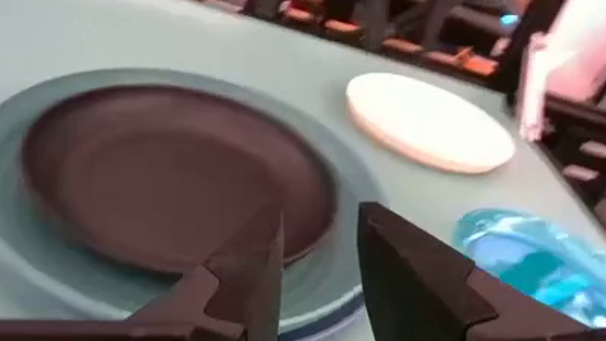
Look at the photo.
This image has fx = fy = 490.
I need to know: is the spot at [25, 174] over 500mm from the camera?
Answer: No.
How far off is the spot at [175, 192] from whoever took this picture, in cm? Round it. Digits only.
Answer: 31
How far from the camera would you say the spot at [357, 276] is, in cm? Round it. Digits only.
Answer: 27
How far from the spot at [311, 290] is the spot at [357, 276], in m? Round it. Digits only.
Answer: 0.03
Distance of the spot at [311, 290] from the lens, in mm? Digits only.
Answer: 253
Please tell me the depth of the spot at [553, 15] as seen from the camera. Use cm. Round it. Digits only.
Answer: 66
